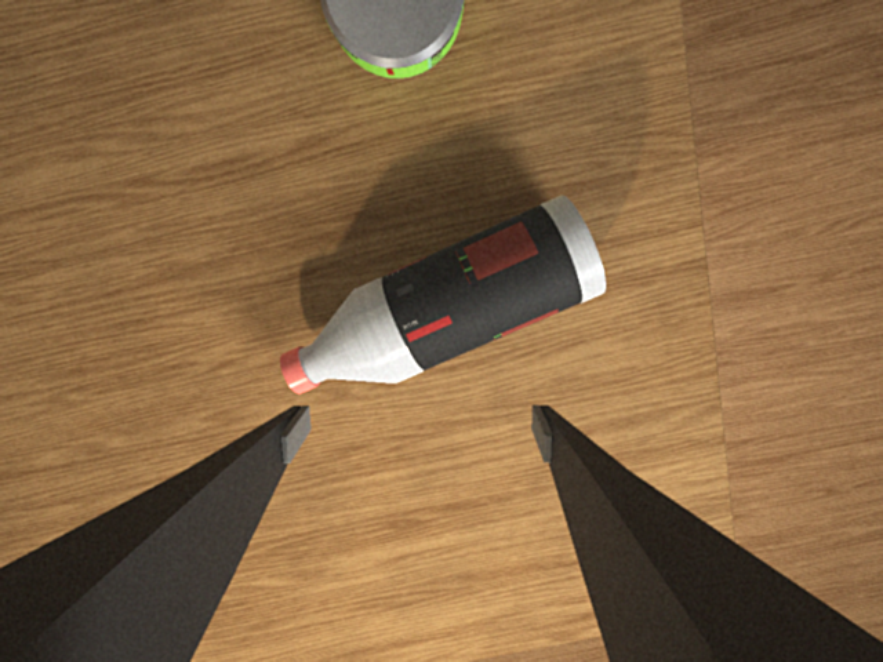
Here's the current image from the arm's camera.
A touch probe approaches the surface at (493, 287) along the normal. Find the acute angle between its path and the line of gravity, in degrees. 7
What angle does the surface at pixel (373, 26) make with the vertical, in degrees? 90
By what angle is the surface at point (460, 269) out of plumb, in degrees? 51
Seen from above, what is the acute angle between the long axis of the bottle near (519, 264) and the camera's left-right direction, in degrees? 24
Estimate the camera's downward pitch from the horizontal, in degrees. 76
